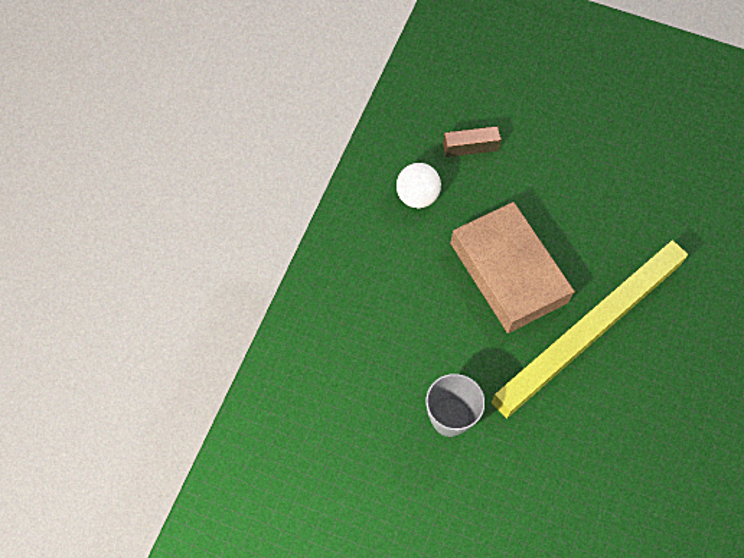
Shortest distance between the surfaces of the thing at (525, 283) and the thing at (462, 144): 3 inches
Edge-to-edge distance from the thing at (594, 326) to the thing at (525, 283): 1 inch
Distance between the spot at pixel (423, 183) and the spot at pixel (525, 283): 5 inches
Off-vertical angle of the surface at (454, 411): 90°
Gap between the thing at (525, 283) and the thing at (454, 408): 3 inches
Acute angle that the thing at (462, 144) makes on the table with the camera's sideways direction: 9°
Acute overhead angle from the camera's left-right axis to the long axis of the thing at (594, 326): 41°
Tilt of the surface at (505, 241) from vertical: 90°
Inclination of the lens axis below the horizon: 64°
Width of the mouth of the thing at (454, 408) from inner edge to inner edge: 2 inches
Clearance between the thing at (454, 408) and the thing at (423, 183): 7 inches
